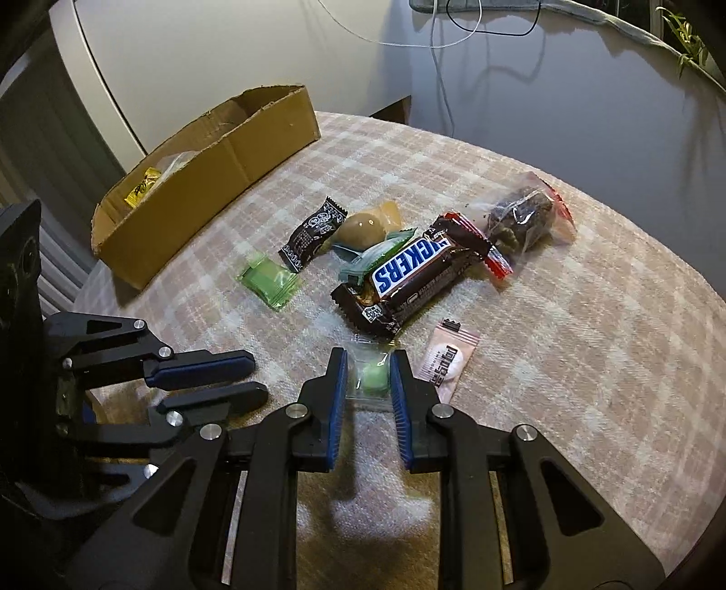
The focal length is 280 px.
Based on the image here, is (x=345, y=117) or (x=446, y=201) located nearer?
(x=446, y=201)

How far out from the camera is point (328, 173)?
22.7cm

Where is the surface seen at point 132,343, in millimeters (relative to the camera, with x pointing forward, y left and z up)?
(111, 127, -31)

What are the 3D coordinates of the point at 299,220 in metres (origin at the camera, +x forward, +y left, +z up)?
(0.201, 0.049, 0.050)

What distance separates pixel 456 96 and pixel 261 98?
493mm

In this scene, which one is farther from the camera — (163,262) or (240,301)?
(163,262)

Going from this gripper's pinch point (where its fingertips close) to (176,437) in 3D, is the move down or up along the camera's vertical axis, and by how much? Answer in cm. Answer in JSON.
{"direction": "down", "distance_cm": 2.5}

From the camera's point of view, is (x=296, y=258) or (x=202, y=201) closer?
(x=296, y=258)

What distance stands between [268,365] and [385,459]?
3.07 inches

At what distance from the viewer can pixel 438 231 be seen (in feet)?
0.50

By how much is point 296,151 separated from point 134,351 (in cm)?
24.1

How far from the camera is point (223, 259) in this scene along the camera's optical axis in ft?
0.64

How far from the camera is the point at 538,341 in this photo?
4.71 inches

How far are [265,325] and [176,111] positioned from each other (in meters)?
0.38

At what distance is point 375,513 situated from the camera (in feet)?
0.30

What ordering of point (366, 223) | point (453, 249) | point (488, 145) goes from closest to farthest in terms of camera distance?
point (453, 249)
point (366, 223)
point (488, 145)

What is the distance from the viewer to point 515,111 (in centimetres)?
46.7

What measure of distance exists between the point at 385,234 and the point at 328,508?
15.0 centimetres

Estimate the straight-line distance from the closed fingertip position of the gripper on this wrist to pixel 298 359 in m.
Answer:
0.04

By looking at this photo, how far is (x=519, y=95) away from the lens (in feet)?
1.41

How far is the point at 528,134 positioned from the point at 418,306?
0.61 m

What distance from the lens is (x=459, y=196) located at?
18.3 cm

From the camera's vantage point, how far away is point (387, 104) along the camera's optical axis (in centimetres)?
59.1

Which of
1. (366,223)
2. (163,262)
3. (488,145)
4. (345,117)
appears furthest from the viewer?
(488,145)

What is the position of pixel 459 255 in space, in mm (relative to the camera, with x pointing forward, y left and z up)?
(136, -48, 16)

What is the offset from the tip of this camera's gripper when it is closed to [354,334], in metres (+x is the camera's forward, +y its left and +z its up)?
(0.013, 0.006, 0.012)

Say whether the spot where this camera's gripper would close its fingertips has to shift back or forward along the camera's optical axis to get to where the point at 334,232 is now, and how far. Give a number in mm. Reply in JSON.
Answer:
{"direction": "forward", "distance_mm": 41}
